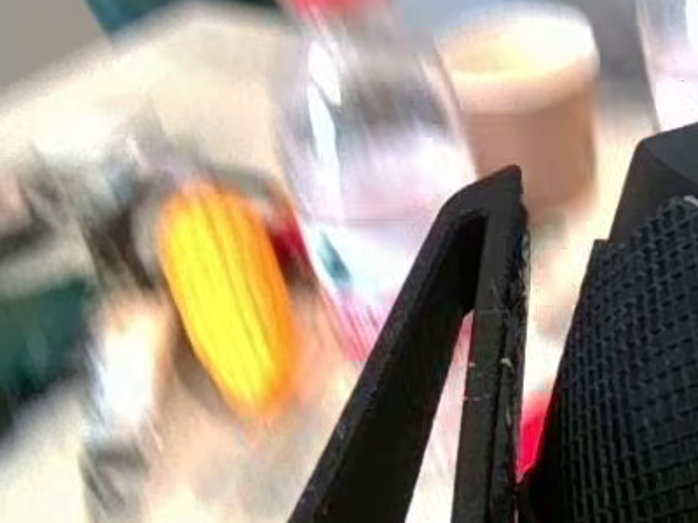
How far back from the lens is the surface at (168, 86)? approx. 32.6 inches
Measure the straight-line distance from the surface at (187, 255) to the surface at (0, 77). approx. 61.4 inches
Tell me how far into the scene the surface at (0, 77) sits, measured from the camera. approx. 78.7 inches
